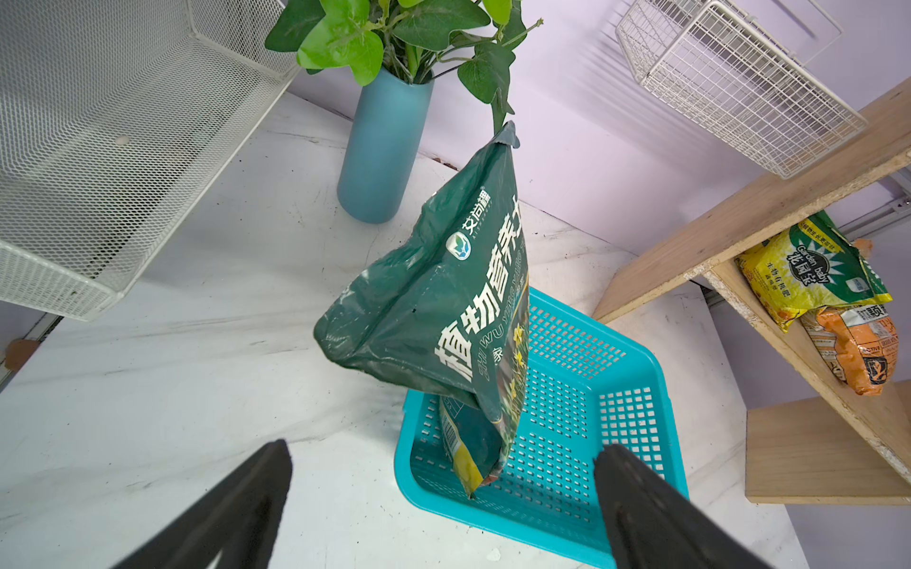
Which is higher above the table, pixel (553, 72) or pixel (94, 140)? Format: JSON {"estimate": "pixel (553, 72)"}
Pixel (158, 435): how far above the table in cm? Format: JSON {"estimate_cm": 0.0}
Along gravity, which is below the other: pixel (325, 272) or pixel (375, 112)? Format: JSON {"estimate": "pixel (325, 272)"}
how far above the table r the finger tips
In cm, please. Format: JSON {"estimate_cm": 30.1}
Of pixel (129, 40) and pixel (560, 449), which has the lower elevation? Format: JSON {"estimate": "pixel (560, 449)"}
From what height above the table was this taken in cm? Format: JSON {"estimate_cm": 39.9}
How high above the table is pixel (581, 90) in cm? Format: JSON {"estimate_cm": 22.7}
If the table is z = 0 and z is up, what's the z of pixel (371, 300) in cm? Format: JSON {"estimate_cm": 24.9}
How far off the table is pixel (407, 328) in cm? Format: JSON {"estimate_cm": 25.5}
